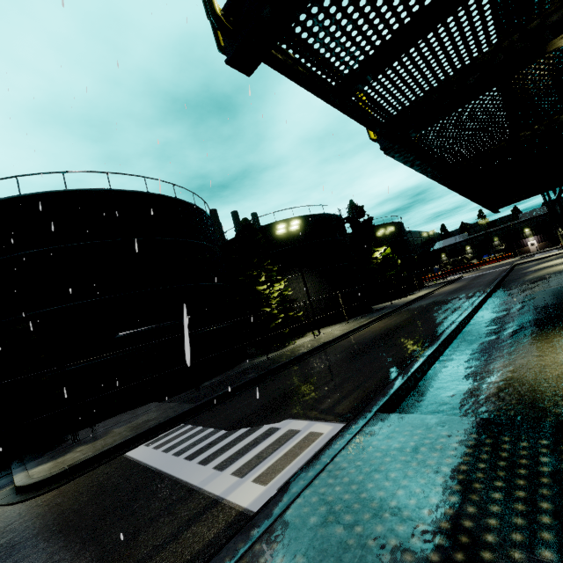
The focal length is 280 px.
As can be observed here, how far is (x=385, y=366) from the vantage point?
10.1m

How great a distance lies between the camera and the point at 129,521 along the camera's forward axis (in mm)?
5137

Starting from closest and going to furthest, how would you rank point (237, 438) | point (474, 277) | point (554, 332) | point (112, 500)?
point (112, 500), point (237, 438), point (554, 332), point (474, 277)

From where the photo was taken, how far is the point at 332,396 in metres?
8.62

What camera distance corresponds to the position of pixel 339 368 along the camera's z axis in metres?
11.7

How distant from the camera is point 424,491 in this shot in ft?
11.5

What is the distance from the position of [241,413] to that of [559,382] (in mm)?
8208

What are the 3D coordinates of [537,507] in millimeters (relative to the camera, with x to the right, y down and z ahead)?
(2617, 2311, 2883)

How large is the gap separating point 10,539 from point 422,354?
11.1 m

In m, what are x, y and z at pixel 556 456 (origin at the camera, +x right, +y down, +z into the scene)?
(3.38, 2.16, 3.46)

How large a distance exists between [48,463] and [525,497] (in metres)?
12.4

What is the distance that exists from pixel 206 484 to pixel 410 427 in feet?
13.5

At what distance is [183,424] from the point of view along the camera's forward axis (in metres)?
10.1

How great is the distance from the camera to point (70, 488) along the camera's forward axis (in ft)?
24.0

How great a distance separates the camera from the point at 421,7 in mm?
2658

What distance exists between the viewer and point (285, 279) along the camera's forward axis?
92.0ft

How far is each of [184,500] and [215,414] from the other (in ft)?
16.1

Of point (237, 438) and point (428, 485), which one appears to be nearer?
point (428, 485)

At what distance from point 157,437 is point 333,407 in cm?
610

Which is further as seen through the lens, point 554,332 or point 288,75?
point 554,332

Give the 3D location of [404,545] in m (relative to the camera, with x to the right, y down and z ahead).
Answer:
(1.25, 2.70, 2.88)

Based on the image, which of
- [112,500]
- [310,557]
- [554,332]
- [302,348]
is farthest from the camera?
[302,348]

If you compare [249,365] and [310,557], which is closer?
[310,557]
